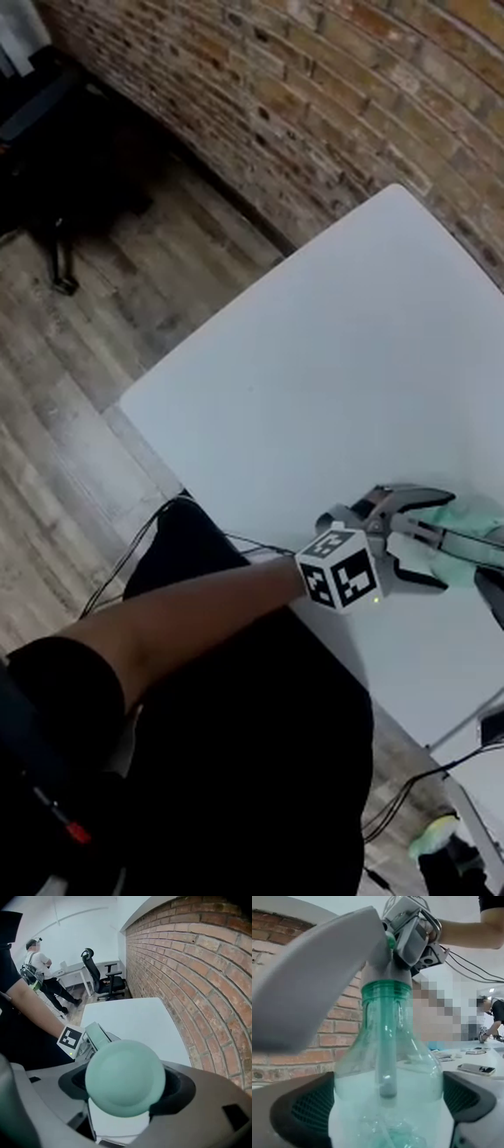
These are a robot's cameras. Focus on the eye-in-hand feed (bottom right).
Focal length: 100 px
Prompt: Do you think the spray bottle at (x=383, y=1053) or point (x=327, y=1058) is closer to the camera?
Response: The spray bottle at (x=383, y=1053).

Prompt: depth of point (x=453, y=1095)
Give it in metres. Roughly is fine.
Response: 0.05 metres.

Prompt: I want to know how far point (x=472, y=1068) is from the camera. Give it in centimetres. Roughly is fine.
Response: 30 centimetres.

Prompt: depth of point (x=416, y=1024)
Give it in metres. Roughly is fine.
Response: 0.86 metres.

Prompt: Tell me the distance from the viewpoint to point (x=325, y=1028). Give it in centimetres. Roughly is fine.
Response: 41 centimetres.

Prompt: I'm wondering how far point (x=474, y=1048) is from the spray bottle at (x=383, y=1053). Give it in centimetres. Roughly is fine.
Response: 113 centimetres.

